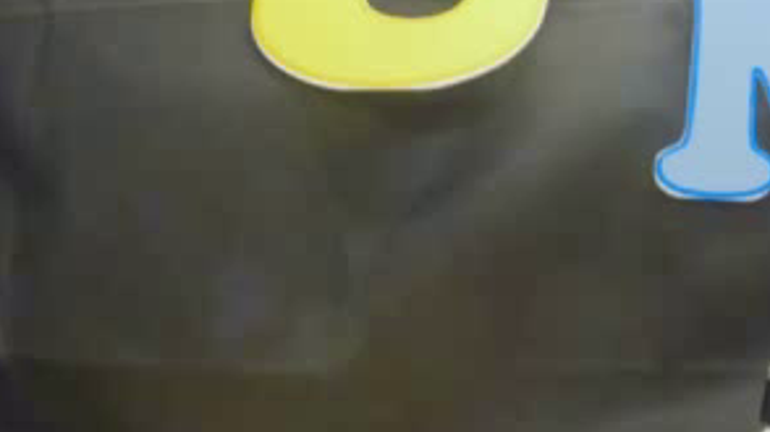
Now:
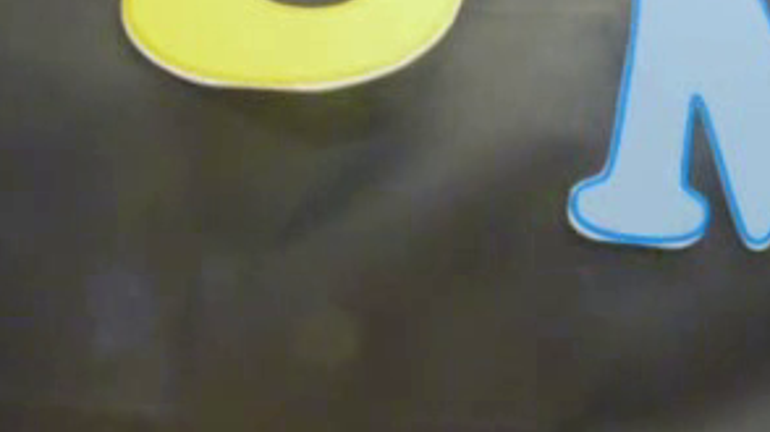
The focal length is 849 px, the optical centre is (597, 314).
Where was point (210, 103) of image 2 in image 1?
[338, 104]
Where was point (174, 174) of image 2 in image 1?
[312, 166]
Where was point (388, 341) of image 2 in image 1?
[510, 296]
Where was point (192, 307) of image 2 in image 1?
[338, 278]
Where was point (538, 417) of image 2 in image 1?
[642, 354]
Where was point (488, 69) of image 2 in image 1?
[574, 57]
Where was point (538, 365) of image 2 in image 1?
[639, 309]
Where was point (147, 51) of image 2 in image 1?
[281, 64]
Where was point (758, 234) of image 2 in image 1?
out of view
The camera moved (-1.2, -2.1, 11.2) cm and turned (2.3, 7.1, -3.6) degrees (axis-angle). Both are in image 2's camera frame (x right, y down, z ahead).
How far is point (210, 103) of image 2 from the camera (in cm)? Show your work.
In image 1: (338, 104)
Lens distortion: too large to triangulate
Depth ≈ 60.8 cm
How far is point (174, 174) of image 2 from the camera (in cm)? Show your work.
In image 1: (312, 166)
Lens distortion: too large to triangulate
Depth ≈ 60.0 cm
